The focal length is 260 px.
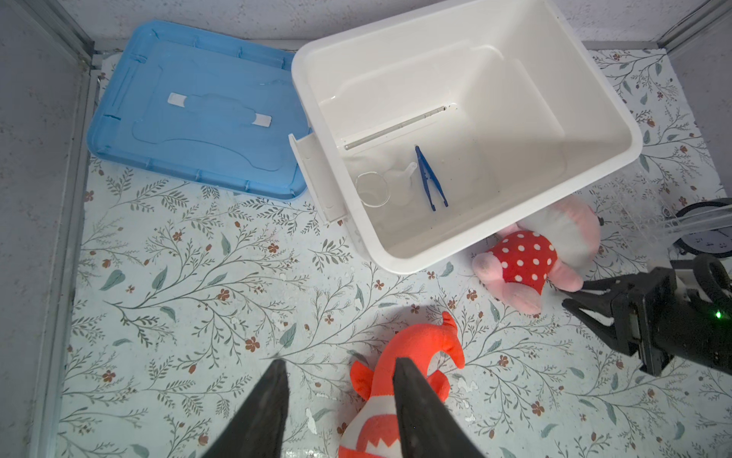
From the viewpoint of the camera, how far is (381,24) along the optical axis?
0.282 meters

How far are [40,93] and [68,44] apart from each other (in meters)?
0.105

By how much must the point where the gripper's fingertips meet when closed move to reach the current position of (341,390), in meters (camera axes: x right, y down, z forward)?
(-0.003, 0.158, 0.257)

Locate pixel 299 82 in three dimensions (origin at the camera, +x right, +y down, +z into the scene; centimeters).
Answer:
(-4.4, -13.2, 25.1)

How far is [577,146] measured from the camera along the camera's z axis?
32.1cm

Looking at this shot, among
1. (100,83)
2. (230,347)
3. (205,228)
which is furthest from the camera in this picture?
(100,83)

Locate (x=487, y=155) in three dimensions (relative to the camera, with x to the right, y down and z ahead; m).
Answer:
(0.250, -0.118, 0.448)

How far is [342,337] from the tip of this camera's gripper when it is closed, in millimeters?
289

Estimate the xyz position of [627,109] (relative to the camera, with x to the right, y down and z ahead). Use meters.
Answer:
(0.306, -0.118, 0.277)

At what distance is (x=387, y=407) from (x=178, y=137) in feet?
1.500

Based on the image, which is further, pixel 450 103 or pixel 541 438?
pixel 450 103

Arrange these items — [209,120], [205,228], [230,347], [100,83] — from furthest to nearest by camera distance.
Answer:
1. [100,83]
2. [209,120]
3. [205,228]
4. [230,347]

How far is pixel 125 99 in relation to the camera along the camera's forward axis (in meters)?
0.407

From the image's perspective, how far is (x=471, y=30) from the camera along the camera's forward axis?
0.338 meters

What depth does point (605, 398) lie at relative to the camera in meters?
0.379

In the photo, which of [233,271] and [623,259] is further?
[623,259]

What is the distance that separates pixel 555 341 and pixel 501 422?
0.142 m

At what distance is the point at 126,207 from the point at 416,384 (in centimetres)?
46.2

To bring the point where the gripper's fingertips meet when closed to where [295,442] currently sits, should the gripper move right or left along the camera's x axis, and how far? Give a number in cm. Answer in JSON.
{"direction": "left", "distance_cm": 6.2}

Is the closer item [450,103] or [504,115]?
[504,115]

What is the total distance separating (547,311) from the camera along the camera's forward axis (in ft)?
1.315

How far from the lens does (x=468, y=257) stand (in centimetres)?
40.9

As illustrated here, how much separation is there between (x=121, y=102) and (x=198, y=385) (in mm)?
416

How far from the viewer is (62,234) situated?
0.399 meters

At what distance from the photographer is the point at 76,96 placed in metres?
0.450

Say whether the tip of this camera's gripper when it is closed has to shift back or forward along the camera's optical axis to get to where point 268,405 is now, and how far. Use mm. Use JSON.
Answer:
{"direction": "back", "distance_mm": 24}

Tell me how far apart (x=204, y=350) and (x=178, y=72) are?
0.415 meters
